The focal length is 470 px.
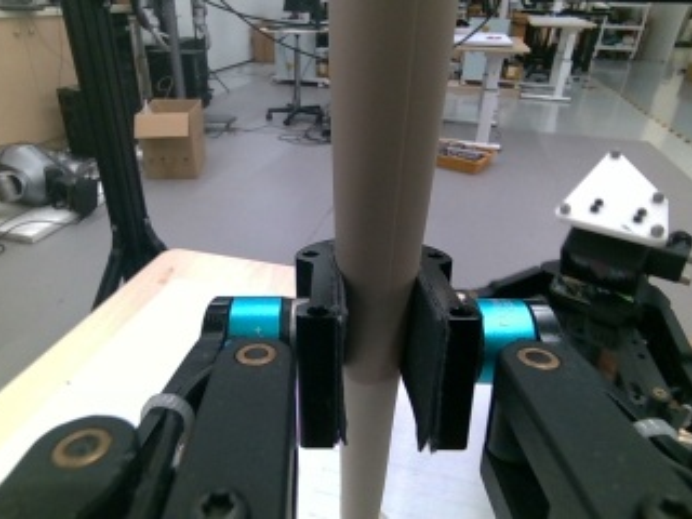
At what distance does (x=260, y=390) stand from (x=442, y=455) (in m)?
0.376

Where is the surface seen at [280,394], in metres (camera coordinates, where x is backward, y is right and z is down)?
(-0.062, -0.009, 0.018)

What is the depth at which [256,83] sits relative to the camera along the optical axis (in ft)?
16.116

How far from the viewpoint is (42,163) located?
2.091 m

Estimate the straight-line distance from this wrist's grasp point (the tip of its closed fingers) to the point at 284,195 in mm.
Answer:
2360

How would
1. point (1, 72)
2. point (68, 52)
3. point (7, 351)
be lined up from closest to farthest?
point (7, 351), point (1, 72), point (68, 52)

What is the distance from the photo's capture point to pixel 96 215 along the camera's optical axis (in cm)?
214.0

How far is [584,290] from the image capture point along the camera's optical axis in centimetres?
28.4

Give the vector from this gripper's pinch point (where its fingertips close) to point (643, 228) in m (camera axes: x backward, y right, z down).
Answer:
(-0.142, 0.154, -0.024)

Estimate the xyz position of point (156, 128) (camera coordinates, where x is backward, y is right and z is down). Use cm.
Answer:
(-237.6, -97.9, -67.6)

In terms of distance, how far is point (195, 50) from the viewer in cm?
351.7

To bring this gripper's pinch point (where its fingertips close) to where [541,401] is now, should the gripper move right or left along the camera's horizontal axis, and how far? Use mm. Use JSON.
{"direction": "right", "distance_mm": 22}

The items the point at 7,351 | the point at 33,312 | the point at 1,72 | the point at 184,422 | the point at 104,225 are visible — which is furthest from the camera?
the point at 1,72

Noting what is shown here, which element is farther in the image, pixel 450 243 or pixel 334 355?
pixel 450 243

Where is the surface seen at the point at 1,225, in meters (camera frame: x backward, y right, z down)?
(-1.953, -1.496, -0.145)

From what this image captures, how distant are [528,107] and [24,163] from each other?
4.042 metres

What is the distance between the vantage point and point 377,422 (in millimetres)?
126

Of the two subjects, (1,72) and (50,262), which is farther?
(1,72)

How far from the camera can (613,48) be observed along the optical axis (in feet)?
19.527

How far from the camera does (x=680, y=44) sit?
220.94 inches

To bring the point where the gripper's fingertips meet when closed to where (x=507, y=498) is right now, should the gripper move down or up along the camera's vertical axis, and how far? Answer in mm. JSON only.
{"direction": "down", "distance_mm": 30}

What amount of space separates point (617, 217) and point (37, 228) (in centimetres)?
225.2

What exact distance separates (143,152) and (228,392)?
2687 millimetres

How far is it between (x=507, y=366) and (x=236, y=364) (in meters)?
0.040

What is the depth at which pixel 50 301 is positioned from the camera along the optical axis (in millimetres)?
1568

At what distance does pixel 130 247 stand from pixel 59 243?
812 millimetres

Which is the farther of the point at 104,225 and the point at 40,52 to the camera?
the point at 40,52
